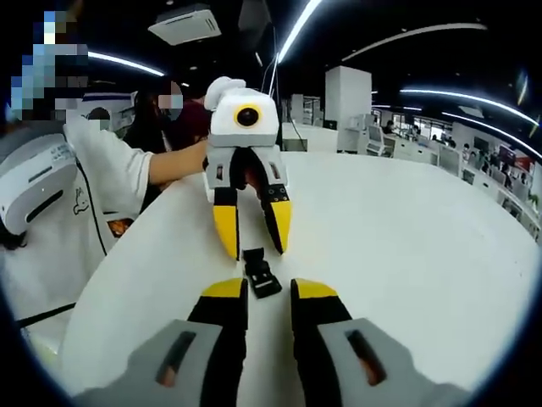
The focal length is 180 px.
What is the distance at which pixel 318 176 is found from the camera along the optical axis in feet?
1.194

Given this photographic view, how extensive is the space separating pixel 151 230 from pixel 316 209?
225 mm

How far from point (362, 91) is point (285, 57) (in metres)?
2.282

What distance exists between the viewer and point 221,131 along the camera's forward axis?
0.528ft

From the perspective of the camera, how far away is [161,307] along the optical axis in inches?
4.00

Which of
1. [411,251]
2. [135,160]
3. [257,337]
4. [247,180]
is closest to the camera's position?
[257,337]

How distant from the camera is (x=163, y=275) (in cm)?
13.2

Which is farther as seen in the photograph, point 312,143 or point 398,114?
point 398,114

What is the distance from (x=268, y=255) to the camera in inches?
6.40

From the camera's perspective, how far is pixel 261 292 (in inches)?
4.74

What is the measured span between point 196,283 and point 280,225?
94 mm

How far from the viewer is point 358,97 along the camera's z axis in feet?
12.412

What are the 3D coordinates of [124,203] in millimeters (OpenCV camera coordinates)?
(-328, 2, 303)

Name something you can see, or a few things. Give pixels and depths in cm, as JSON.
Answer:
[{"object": "buckle", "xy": [262, 274], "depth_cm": 13.2}, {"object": "table", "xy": [407, 255], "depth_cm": 14.5}]

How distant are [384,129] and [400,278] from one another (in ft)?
19.902

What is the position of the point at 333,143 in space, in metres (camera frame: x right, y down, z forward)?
(0.757, -0.708, 1.988)

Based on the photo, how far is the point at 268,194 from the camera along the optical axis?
0.180 meters

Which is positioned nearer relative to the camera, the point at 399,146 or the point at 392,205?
the point at 392,205
